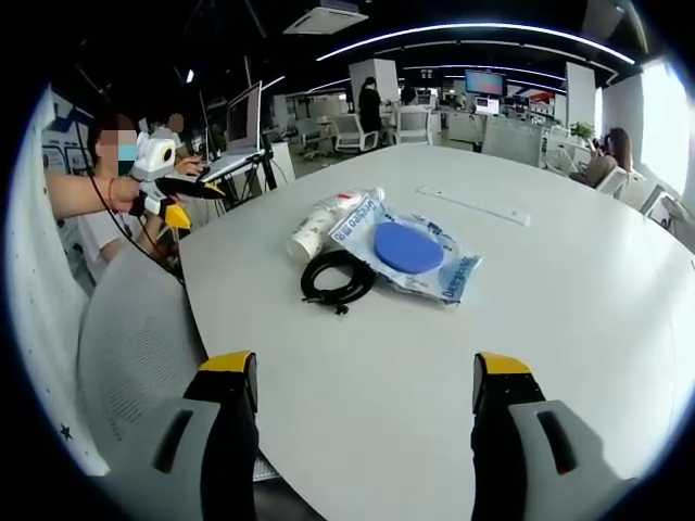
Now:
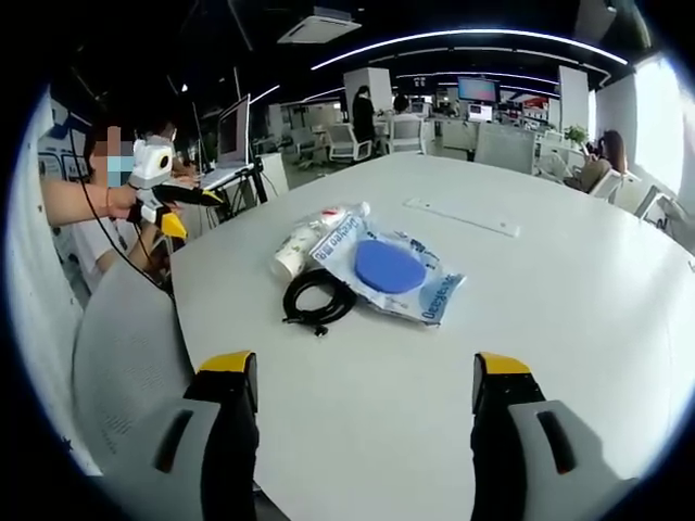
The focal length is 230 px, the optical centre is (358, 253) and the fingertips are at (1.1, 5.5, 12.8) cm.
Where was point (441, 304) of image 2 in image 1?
[460, 283]
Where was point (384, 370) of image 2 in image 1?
[406, 348]
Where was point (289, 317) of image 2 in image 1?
[308, 297]
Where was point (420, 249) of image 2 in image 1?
[437, 231]
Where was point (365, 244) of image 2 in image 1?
[383, 226]
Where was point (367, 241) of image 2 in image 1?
[385, 223]
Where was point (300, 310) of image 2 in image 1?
[319, 290]
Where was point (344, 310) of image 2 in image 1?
[364, 290]
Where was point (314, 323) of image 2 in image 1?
[334, 303]
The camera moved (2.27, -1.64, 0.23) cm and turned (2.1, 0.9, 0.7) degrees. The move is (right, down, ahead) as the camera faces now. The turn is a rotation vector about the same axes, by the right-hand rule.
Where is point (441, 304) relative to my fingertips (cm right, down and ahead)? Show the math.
In image 1: (460, 283)
Lens distortion: too large to triangulate
Depth by eye ≈ 27.0 cm
Right of the camera ≈ 10.4 cm
Down from the camera ≈ 6.4 cm
Offset = (right, down, depth) - fingertips = (10.4, 6.4, 27.0) - (1.1, 5.5, 12.8) = (9.3, 0.9, 14.2) cm
Would closing now pinch that exact spot? no
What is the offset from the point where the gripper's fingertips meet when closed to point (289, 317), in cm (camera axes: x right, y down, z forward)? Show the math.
In image 1: (308, 297)
Lens distortion: too large to triangulate
Depth by eye ≈ 30.2 cm
Right of the camera ≈ -9.7 cm
Down from the camera ≈ 9.0 cm
Offset = (right, down, depth) - fingertips = (-9.7, 9.0, 30.2) - (1.1, 5.5, 12.8) = (-10.8, 3.5, 17.4) cm
Would closing now pinch that exact spot? no
